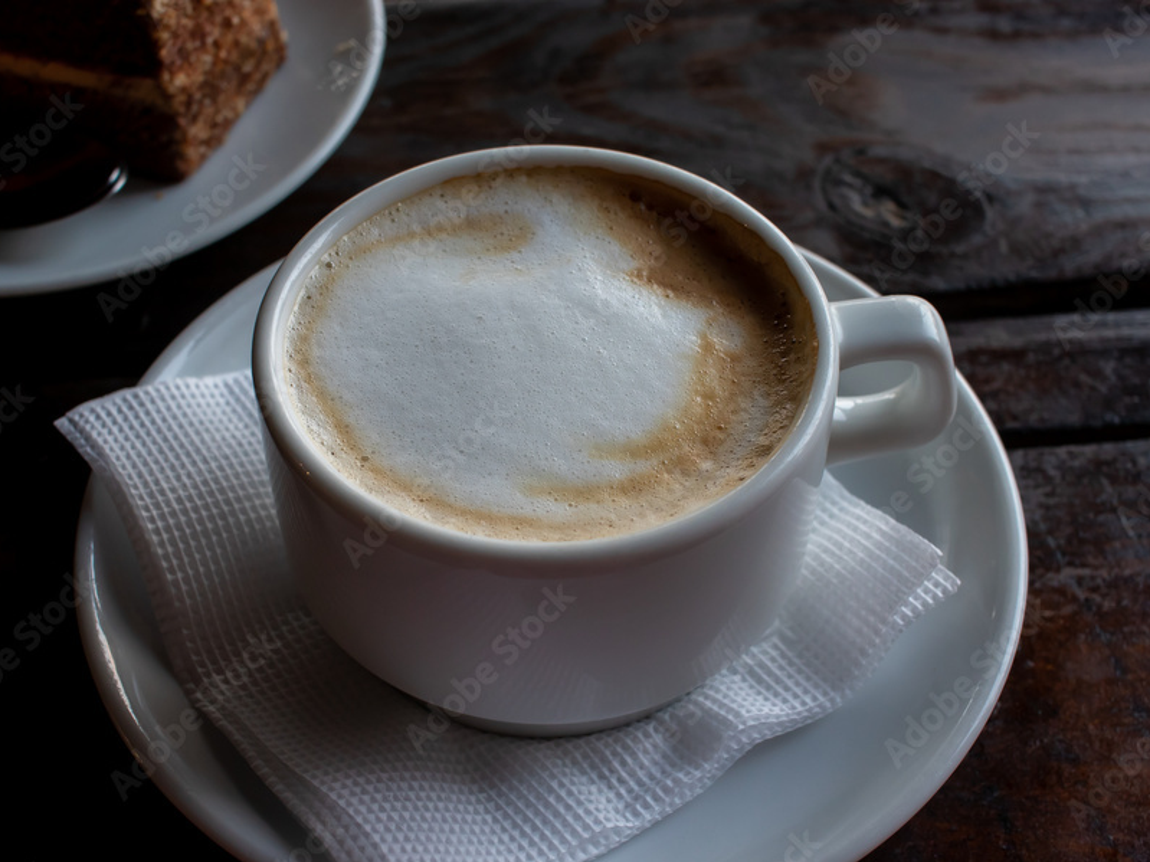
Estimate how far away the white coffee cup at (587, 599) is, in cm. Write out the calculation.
Opposite edges: (255, 393), (959, 393)
Physical span ≈ 11.6 cm
Span in the image = 959 - 255 = 704 px
Focal length ≈ 1690 px
Distance = focal length · physical span / span in the image = 1690 · 11.6 / 704 = 27.8 cm
